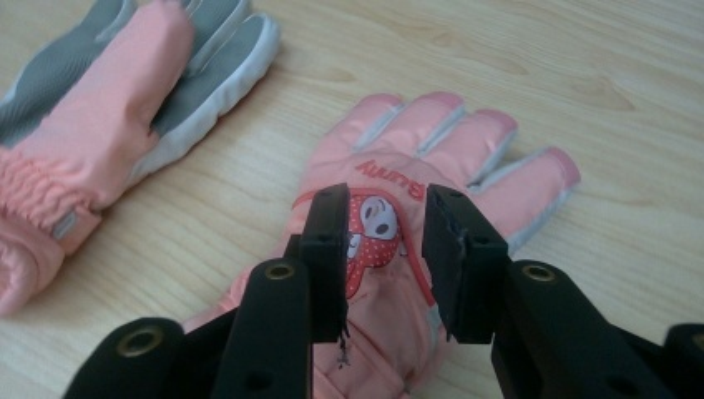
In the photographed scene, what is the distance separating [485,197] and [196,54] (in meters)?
0.166

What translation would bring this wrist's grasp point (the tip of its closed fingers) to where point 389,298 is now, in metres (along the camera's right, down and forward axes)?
(0.004, 0.024, 0.005)

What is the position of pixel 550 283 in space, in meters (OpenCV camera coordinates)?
(0.038, 0.016, 0.068)

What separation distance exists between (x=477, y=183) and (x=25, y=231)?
193 millimetres

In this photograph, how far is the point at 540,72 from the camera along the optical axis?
0.231m

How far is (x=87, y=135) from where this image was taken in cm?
15.3

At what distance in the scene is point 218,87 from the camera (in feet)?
0.606

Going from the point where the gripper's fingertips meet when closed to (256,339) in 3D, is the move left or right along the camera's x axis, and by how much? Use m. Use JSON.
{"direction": "left", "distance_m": 0.023}

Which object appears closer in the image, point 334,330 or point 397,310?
point 334,330

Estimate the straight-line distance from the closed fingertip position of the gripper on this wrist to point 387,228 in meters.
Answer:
0.015

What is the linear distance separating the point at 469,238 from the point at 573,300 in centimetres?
2.2

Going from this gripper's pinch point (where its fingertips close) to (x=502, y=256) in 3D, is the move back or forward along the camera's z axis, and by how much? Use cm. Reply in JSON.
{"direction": "back", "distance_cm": 3.8}

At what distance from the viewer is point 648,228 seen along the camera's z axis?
19.1 centimetres

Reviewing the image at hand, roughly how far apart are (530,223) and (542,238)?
0.036 metres

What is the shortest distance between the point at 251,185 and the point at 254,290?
0.135m

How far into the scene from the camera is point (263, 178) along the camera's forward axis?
0.644 feet

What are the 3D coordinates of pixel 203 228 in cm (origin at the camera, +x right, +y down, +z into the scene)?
(-7.5, 1.4, 18.4)

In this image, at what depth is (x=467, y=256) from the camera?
0.075 m

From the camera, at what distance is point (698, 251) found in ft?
0.611

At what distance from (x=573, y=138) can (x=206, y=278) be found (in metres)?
0.219

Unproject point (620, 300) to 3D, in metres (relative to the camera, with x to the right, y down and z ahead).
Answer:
(0.133, 0.049, 0.176)

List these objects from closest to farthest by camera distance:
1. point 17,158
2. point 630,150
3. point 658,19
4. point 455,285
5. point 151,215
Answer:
point 455,285 < point 17,158 < point 151,215 < point 630,150 < point 658,19

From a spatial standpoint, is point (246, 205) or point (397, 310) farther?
point (246, 205)

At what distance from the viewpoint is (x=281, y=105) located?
215mm

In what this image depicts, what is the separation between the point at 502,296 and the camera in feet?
0.244

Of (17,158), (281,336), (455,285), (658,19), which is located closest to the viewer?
(281,336)
